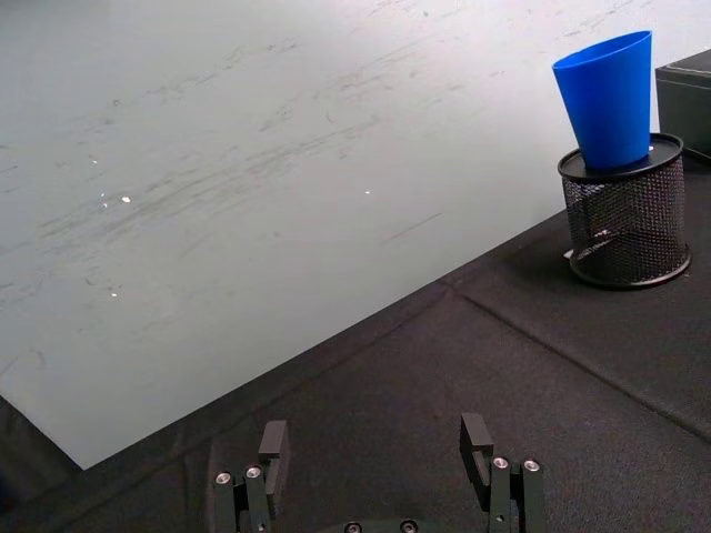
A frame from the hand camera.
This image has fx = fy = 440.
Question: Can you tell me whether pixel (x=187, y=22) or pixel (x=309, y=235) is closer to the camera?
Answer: pixel (x=187, y=22)

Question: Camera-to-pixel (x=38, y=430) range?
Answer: 25.9 inches

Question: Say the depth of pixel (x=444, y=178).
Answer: 29.0 inches

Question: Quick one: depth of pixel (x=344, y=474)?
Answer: 11.5 inches

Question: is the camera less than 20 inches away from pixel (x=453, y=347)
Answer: yep

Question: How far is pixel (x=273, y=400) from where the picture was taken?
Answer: 15.5 inches

